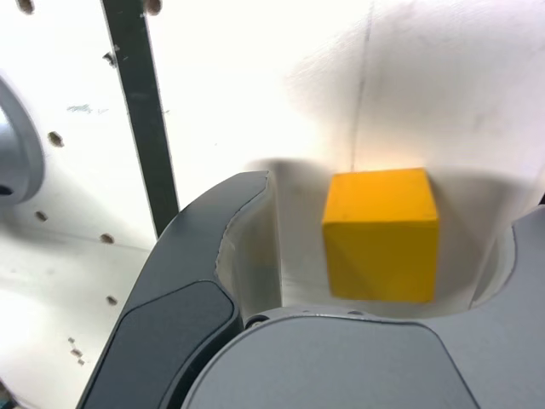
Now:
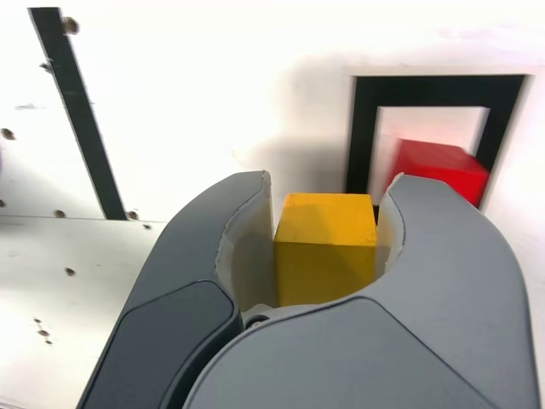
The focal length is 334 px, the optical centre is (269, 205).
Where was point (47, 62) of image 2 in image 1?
[112, 52]
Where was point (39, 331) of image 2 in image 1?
[72, 351]
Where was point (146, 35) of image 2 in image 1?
[257, 23]
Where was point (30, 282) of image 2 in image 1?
[67, 303]
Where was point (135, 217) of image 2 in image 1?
hidden
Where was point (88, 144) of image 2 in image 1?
[152, 163]
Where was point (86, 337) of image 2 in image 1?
hidden
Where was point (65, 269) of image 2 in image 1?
[107, 298]
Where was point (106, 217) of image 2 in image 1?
hidden
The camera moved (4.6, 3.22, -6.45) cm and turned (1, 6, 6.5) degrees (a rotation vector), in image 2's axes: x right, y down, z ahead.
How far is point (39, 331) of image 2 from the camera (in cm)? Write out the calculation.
Same point in image 1: (72, 351)
Lens distortion: small
With the camera's turn undone = (72, 351) rotated by (-1, -6, -6.5) degrees = (40, 394)
Disparity in y = 394 − 331 = 63 px
Pixels from centre = 394 − 205 = 189 px
Depth = (focal length × move down − pixels from centre × move ahead) ÷ disparity = (334 × 3.22 − 189 × (-6.45)) ÷ 63 = (1075.48 − (-1219.05)) ÷ 63 = 2294.53 ÷ 63 = 36.4 cm
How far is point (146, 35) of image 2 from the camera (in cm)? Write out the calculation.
Same point in image 1: (257, 23)
Lens distortion: small
With the camera's turn undone = (257, 23) rotated by (-1, -6, -6.5) degrees = (202, 33)
Disparity in x = 202 − 146 = 56 px
Pixels from centre = 202 − 269 = -67 px
Depth = (focal length × move right − pixels from centre × move ahead) ÷ disparity = (334 × 4.6 − (-67) × (-6.45)) ÷ 56 = (1536.4 − 432.15) ÷ 56 = 1104.25 ÷ 56 = 19.7 cm
